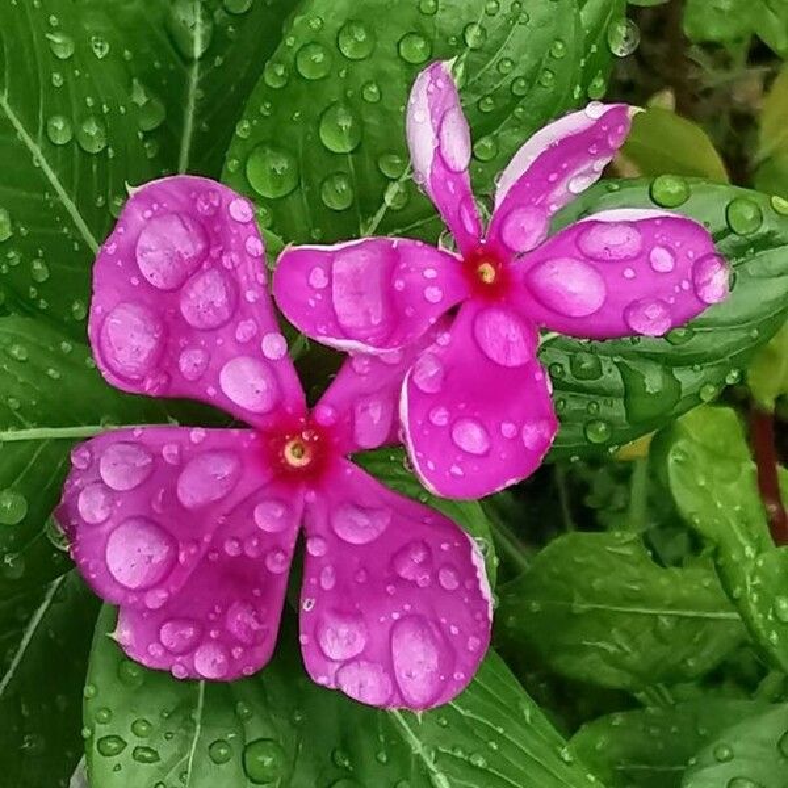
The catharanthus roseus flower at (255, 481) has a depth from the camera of 144 millimetres.
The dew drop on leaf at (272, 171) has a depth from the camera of 168 millimetres.
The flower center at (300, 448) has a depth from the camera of 143 millimetres.
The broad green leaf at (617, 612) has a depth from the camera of 209 millimetres.
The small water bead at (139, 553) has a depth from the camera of 141 millimetres.
